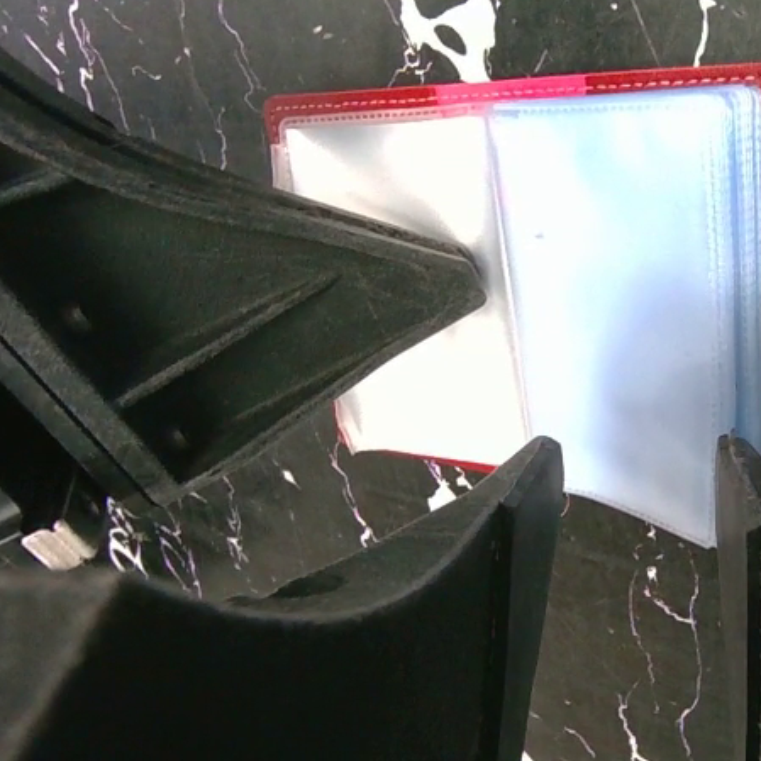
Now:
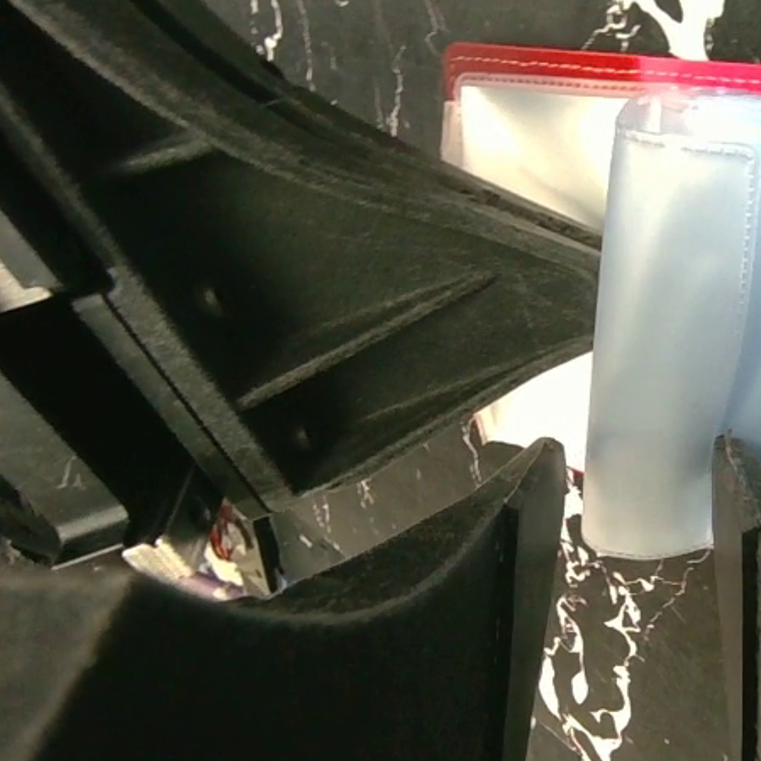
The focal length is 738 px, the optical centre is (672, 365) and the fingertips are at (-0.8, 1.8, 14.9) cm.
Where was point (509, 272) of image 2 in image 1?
[349, 271]
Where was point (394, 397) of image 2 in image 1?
[260, 395]
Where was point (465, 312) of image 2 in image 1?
[315, 310]
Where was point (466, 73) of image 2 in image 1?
[287, 118]
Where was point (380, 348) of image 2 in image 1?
[241, 349]
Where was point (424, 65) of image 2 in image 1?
[245, 122]
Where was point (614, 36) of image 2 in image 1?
[412, 73]
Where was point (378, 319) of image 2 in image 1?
[237, 321]
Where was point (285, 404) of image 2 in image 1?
[159, 407]
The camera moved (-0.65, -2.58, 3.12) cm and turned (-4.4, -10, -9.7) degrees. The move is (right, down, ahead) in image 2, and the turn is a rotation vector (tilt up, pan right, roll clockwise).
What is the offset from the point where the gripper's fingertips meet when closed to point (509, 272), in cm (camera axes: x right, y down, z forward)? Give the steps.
Same point in image 1: (349, 271)
Lens distortion: small
Without the rotation = (349, 271) rotated by (4.4, 10, 9.7) degrees = (513, 179)
Shift in y = 179 - 272 = -93 px
Pixels from centre = 179 - 365 = -186 px
Depth = (focal length * move down - pixels from centre * move ahead) / shift = (738 * (-2.58) - (-186) * 3.12) / (-93) = (-1904.04 - (-580.32)) / (-93) = -1323.72 / (-93) = 14.2 cm
Right of the camera = (x - centre x) * depth / focal length = (509 - 672) * 14.2 / 738 = -3.1 cm
Down from the camera = (y - centre y) * depth / focal length = (272 - 365) * 14.2 / 738 = -1.8 cm
From the fingertips = (right, down, depth) - fingertips = (-3.1, -1.8, 14.2) - (-0.8, 1.8, 14.9) = (-2.3, -3.6, -0.7) cm
Would closing now pinch that exact spot? no
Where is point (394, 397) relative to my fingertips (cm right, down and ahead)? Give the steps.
Same point in image 1: (260, 395)
Lens distortion: small
Without the rotation = (260, 395) rotated by (4.4, 10, 9.7) degrees = (419, 284)
Shift in y = 284 - 397 = -113 px
Pixels from centre = 284 - 365 = -81 px
Depth = (focal length * move down - pixels from centre * move ahead) / shift = (738 * (-2.58) - (-81) * 3.12) / (-113) = (-1904.04 - (-252.72)) / (-113) = -1651.32 / (-113) = 14.6 cm
Right of the camera = (x - centre x) * depth / focal length = (394 - 672) * 14.6 / 738 = -5.5 cm
Down from the camera = (y - centre y) * depth / focal length = (397 - 365) * 14.6 / 738 = 0.6 cm
From the fingertips = (right, down, depth) - fingertips = (-5.5, 0.6, 14.6) - (-0.8, 1.8, 14.9) = (-4.7, -1.2, -0.3) cm
Would closing now pinch that exact spot? maybe
